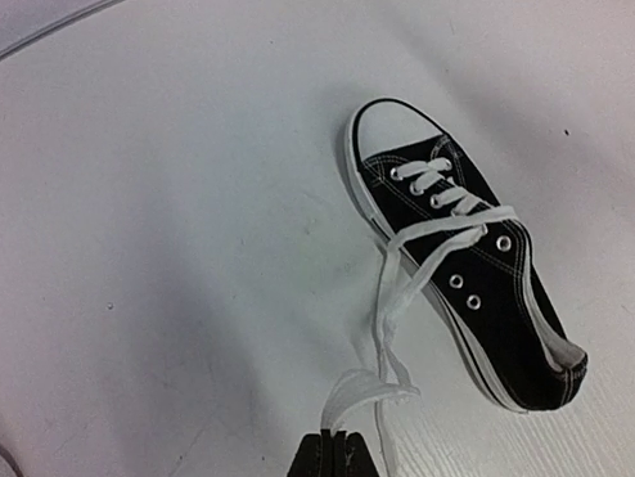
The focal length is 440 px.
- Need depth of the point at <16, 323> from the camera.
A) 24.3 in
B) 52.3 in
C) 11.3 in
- C) 11.3 in
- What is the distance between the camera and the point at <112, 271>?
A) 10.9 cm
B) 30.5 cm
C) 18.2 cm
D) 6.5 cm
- B) 30.5 cm
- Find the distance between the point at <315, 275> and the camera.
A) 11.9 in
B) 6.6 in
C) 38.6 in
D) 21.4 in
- A) 11.9 in
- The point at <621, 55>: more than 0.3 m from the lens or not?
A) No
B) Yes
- B) Yes
